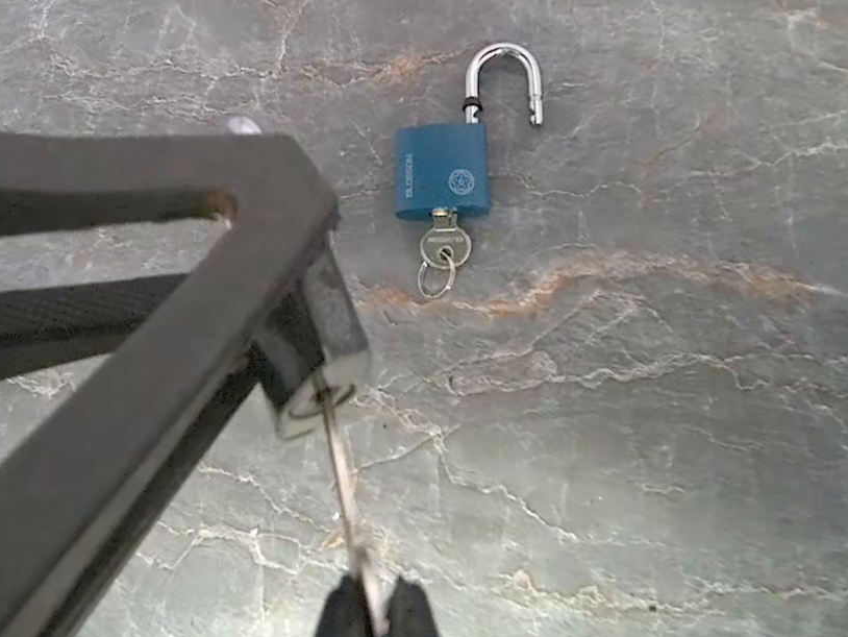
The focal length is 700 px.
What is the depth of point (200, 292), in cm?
8.8
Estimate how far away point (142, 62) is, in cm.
35.8
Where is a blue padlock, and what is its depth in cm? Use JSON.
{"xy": [437, 152], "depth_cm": 28.5}
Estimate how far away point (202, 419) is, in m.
0.118
